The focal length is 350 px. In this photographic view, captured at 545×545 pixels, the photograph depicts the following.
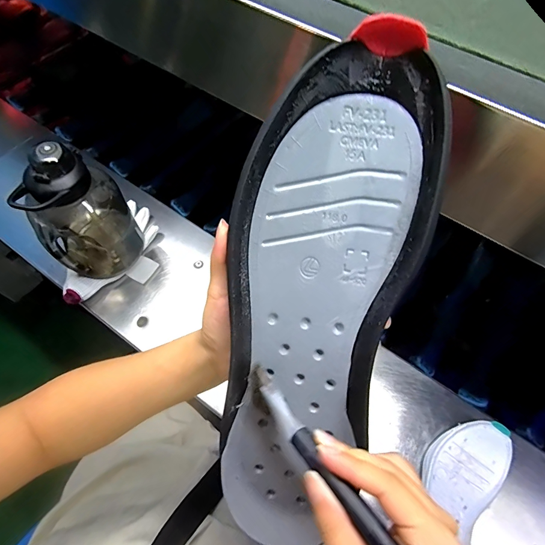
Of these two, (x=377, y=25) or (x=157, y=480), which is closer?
(x=377, y=25)

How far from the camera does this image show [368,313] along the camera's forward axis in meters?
0.236

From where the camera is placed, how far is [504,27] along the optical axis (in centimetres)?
25.3

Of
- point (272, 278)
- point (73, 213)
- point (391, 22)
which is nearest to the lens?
point (391, 22)

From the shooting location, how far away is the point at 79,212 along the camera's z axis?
22.39 inches

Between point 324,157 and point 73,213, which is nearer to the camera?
point 324,157

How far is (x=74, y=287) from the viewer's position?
56.8 centimetres

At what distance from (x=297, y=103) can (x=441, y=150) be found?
0.291 feet

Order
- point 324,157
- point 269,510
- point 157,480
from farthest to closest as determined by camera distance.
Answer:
point 157,480 → point 269,510 → point 324,157

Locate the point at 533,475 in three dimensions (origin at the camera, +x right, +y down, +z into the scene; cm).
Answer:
(36.0, 27.9, 46.0)

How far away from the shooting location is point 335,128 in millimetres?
214

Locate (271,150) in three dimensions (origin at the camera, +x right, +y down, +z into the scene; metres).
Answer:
(0.000, -0.078, 0.224)

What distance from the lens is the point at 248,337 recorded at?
25.0 cm

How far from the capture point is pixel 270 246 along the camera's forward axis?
242 mm

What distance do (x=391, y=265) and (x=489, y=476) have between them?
1.340 ft

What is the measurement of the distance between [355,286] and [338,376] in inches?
2.61

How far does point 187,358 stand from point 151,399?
0.049 m

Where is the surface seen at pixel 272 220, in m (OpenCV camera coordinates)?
(0.000, -0.036, 0.238)

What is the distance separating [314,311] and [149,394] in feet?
0.514

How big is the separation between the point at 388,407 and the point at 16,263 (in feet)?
3.751

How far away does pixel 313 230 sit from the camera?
236 millimetres

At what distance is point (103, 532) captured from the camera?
13.19 inches

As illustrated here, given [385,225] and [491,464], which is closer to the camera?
[385,225]
